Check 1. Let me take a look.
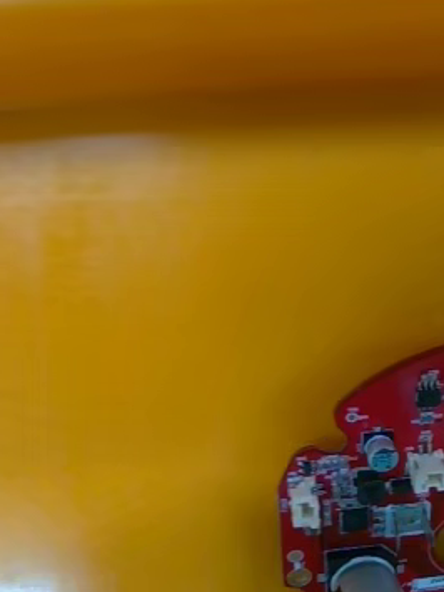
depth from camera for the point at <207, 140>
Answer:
Roughly 0.135 meters from the viewpoint.
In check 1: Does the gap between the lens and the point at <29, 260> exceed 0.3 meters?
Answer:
No
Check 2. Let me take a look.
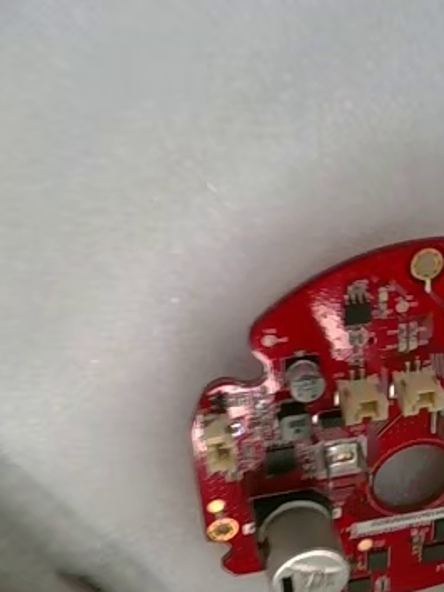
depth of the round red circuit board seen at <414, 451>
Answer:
Close to 0.133 meters.
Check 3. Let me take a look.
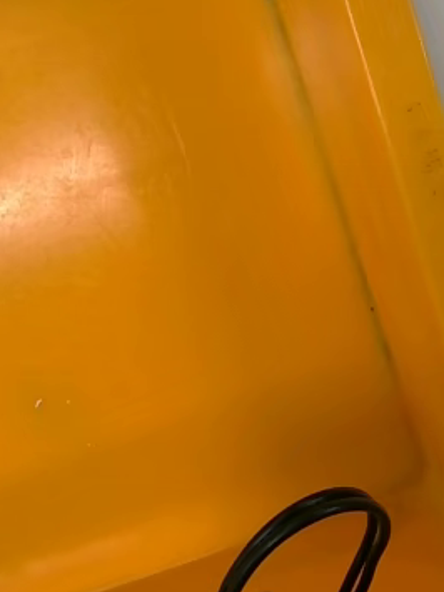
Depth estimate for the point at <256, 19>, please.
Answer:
Around 0.212 meters.
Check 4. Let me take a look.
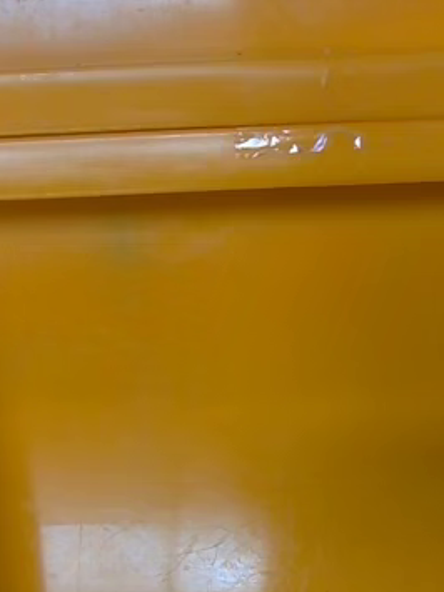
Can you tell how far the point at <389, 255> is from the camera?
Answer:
Estimated at 0.230 meters.
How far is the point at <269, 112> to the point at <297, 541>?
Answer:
About 0.177 meters apart.
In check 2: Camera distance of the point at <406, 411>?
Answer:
Estimated at 0.123 meters.
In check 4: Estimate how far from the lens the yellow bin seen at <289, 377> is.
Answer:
It's roughly 0.245 meters from the lens.
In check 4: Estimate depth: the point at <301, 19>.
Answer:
The point at <301, 19> sits about 0.215 meters away.
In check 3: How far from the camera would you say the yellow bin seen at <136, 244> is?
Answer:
Approximately 0.222 meters.
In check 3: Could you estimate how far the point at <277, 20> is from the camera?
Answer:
Approximately 0.211 meters.
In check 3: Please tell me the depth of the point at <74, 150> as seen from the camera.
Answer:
Roughly 0.218 meters from the viewpoint.
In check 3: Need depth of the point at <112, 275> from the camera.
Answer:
It's roughly 0.223 meters from the lens.
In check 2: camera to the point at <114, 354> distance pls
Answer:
0.130 meters, roughly.
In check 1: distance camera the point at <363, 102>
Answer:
Approximately 0.134 meters.
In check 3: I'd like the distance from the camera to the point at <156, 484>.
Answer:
0.232 meters, roughly.
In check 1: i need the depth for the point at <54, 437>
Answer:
0.149 meters, roughly.
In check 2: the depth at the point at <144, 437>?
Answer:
Maybe 0.136 meters.
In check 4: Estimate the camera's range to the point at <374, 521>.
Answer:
Looks like 0.257 meters.
